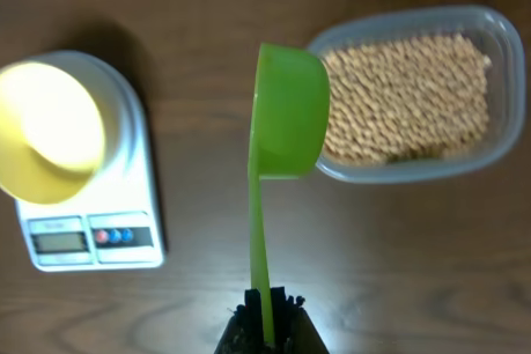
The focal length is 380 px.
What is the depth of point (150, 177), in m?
0.38
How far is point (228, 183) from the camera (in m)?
0.38
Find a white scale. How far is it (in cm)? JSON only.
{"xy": [90, 233], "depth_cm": 39.3}
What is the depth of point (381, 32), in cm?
27.9
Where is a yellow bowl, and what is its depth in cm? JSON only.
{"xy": [44, 132], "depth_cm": 35.4}
